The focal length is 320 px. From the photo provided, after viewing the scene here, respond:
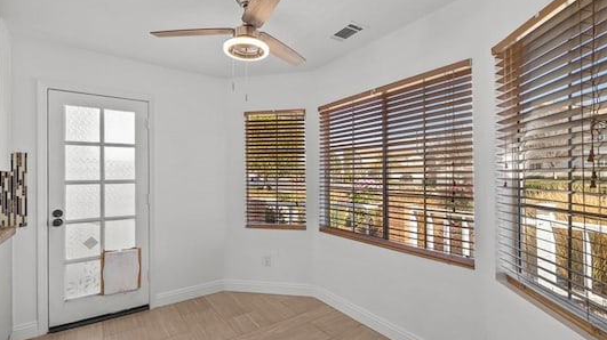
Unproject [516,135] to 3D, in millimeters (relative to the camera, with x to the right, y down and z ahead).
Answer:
(1121, -185, 1732)

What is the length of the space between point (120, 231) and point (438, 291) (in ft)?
9.18

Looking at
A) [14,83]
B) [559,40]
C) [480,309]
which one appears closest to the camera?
[559,40]

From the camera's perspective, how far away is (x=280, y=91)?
3487 millimetres

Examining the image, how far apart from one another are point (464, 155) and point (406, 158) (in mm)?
470

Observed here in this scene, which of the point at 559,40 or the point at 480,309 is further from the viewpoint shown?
the point at 480,309

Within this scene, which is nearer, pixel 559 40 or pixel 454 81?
pixel 559 40

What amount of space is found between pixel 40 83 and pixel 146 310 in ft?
7.43

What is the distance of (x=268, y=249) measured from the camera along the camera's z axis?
3.51 m

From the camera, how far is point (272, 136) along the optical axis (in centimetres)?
350

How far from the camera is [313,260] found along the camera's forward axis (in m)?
3.41

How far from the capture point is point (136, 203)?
3.04m

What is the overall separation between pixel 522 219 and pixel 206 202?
2.85 m

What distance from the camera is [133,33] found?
2.44 meters

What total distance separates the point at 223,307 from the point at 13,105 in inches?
100

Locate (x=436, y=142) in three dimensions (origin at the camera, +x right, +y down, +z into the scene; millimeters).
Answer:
(927, -197, 2271)

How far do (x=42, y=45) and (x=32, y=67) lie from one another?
0.21 meters

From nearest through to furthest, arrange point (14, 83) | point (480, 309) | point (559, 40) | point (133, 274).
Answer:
point (559, 40), point (480, 309), point (14, 83), point (133, 274)

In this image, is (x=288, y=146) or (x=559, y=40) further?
(x=288, y=146)

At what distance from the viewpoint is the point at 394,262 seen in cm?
256

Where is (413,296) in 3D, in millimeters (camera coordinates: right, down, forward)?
(821, 951, 2422)

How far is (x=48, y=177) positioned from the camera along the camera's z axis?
8.48 ft

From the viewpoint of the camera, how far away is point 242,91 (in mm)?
3562
